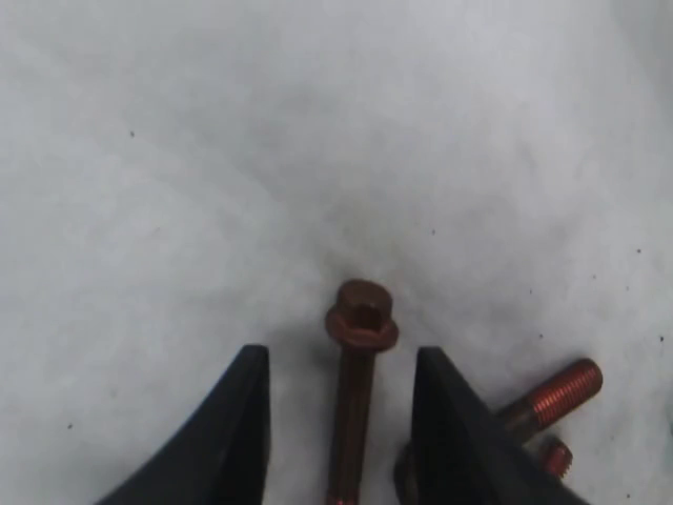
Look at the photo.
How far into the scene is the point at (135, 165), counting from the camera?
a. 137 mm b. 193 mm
a
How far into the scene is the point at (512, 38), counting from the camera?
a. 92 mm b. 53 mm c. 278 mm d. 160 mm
d
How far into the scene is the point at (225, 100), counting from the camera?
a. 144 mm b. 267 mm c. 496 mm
a
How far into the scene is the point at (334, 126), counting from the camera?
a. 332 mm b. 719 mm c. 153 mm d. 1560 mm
c
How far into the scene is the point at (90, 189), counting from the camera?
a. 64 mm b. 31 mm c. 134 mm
c
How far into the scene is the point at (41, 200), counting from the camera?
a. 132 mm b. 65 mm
a
